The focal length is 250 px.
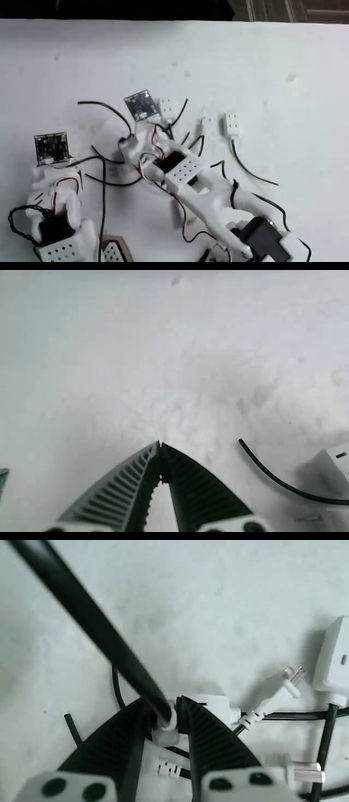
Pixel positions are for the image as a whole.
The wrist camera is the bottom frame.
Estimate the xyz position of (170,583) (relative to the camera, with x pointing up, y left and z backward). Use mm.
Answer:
(76, 1, -224)

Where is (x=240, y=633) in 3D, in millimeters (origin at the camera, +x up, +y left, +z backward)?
(27, -54, -193)

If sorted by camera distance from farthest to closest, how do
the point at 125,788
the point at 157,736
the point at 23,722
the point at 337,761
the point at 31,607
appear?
the point at 31,607 → the point at 23,722 → the point at 337,761 → the point at 157,736 → the point at 125,788

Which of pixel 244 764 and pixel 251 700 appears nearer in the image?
pixel 244 764

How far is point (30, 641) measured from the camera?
0.237m

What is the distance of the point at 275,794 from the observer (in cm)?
6.9

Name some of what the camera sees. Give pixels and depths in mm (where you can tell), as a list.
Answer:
- black cord [93, 627]
- socket [332, 655]: 159 mm
- loose plug [291, 674]: 169 mm

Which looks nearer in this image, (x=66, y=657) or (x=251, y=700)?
(x=251, y=700)

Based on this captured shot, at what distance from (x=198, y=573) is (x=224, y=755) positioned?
0.174 metres

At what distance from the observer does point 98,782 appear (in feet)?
0.241

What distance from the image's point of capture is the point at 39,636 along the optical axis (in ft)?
0.776

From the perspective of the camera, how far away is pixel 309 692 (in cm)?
16.9

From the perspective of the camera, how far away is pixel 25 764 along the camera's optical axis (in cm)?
19.3

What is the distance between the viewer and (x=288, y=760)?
0.159 m

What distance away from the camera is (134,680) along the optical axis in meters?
0.081

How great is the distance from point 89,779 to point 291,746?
0.136 metres

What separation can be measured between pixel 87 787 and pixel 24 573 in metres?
0.280

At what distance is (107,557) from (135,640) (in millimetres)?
101
